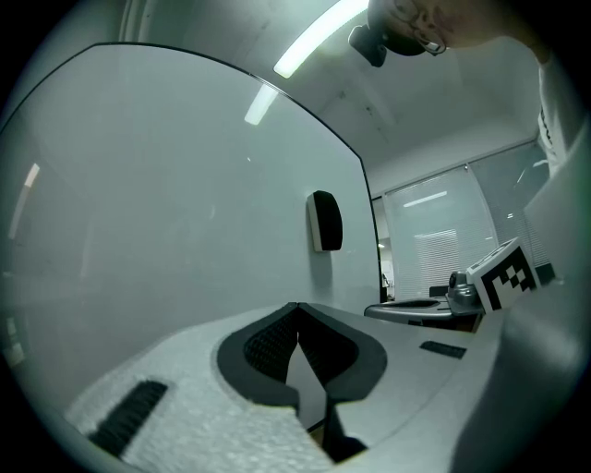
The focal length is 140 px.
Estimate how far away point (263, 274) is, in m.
0.180
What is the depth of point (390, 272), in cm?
170.2
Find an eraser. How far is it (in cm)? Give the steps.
Pixel: (323, 223)
Endpoints: (320, 191), (330, 250)
Span in the image = √((330 − 320)² + (250 − 191)²) = 60 px
Real span ≈ 10.8 cm
Distance = focal length × real span ÷ span in the image = 140 × 10.8 ÷ 60 = 25.2 cm
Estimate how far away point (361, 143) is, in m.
2.220
